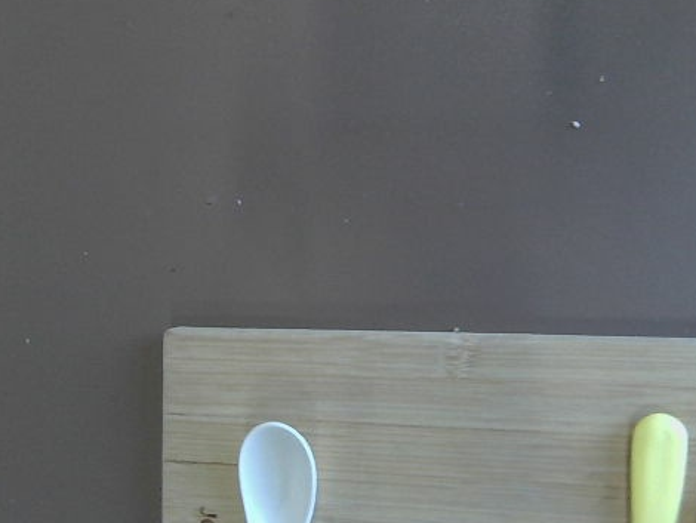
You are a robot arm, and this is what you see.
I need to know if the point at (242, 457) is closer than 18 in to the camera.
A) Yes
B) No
A
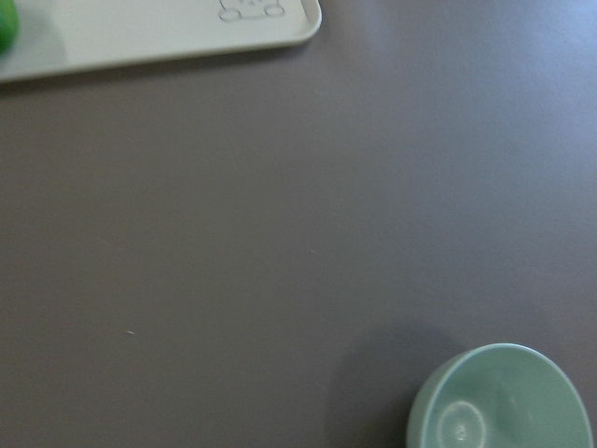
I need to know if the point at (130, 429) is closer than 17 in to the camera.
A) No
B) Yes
B
